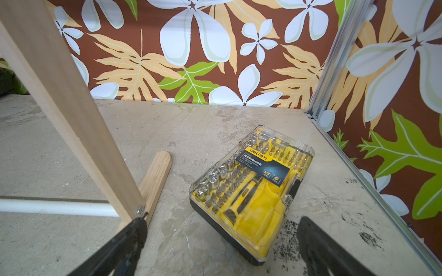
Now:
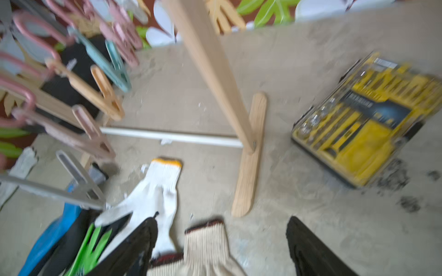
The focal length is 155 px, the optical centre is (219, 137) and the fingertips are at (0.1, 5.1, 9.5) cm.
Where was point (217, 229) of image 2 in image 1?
out of view
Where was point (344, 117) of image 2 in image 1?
[241, 176]
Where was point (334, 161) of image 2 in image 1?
[233, 227]
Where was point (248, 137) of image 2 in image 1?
[125, 200]
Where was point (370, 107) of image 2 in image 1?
[260, 165]
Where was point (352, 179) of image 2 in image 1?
[252, 249]
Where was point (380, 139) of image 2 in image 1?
[274, 198]
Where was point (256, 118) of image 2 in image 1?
[153, 178]
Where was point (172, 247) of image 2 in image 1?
out of view
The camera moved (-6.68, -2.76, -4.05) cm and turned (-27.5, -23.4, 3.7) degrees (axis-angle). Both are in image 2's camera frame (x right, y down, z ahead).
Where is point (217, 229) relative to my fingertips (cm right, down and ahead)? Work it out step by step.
In image 1: out of view, so can't triangulate
Estimated depth ≈ 24.1 cm
Right of the camera ≈ -0.4 cm
Down from the camera ≈ 13.4 cm
From the fingertips = (right, down, depth) - fingertips = (-0.4, 13.4, 24.1) - (0.1, 5.1, 9.5) = (-0.5, 8.3, 14.6) cm
Between the fingers? no
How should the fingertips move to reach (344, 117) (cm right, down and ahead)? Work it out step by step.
In image 1: (241, 176)
Lens distortion: small
With the camera's turn undone = (241, 176) rotated by (27.5, 23.4, -3.7) degrees = (315, 95)
Shift in x = 315 - 344 = -29 px
Pixels from centre = 315 - 219 = 96 px
Depth = (focal length * move right - pixels from centre * move ahead) / shift = (155 * (-6.68) - 96 * (-4.05)) / (-29) = (-1035.4 - (-388.8)) / (-29) = -646.6 / (-29) = 22.3 cm
Right of the camera ≈ 17.9 cm
Down from the camera ≈ -2.7 cm
From the fingertips = (right, down, depth) - fingertips = (17.9, -2.7, 22.3) - (0.1, 5.1, 9.5) = (17.8, -7.8, 12.8) cm
Between the fingers? no
